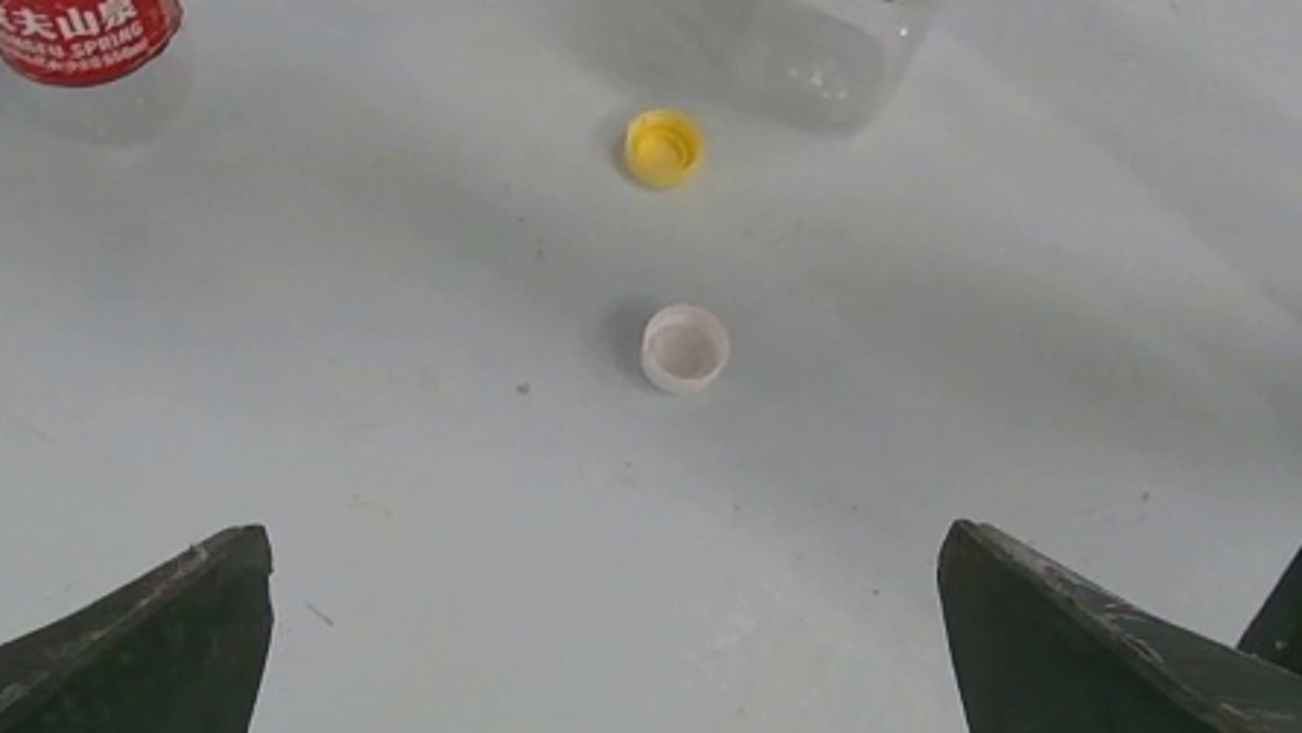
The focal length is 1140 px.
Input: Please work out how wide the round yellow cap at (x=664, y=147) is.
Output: 3.0 cm
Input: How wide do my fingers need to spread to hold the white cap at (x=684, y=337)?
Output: 3.1 cm
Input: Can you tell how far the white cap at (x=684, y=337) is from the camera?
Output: 42.1 cm
